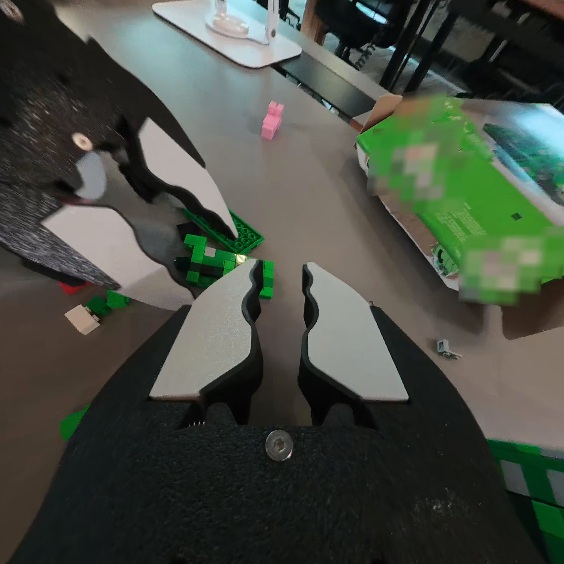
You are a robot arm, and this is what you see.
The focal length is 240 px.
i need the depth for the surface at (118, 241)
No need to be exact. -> 12 centimetres, roughly.
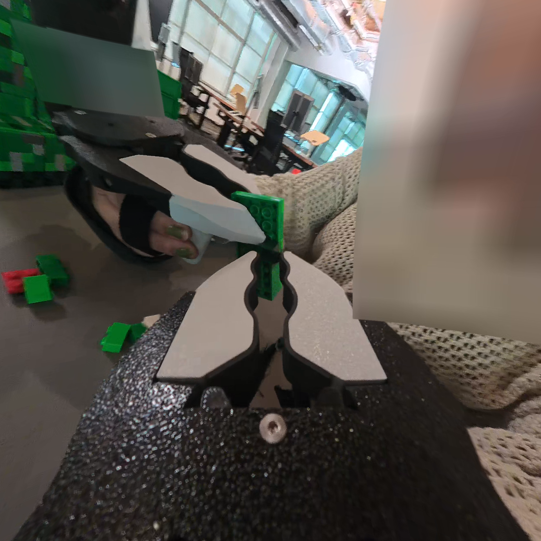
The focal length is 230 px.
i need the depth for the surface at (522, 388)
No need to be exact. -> 22 centimetres, roughly.
